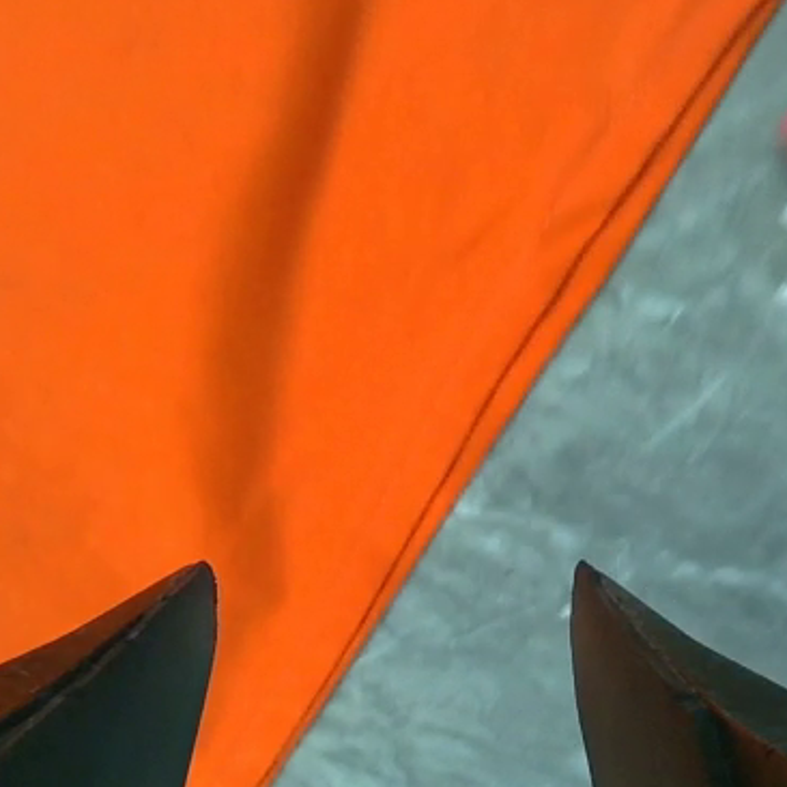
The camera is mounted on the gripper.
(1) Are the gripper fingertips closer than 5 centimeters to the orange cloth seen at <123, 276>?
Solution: No.
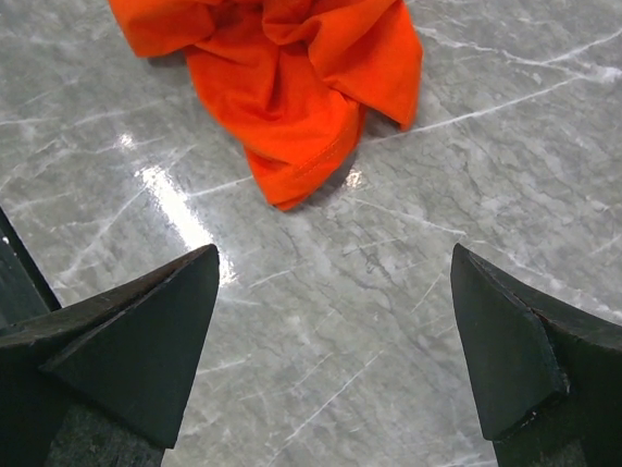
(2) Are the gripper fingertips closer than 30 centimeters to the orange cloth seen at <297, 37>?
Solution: Yes.
